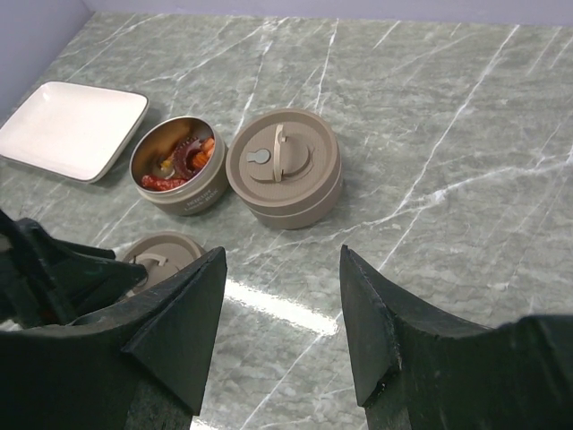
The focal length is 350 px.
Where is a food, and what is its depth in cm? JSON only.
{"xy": [192, 152], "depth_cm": 42.1}
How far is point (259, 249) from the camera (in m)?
0.384
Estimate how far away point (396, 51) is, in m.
0.473
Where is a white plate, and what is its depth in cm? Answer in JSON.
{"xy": [70, 130], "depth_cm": 53.5}
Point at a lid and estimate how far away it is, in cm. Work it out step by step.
Location: (283, 159)
Opposite edges: (245, 201), (324, 122)
Apparent size = √((324 − 245)² + (201 − 122)²) = 112 px
Actual size ≈ 11.2 cm
Distance from the camera = focal length × actual size / apparent size = 350 × 11.2 / 112 = 35.0 cm
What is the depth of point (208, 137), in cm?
43.5
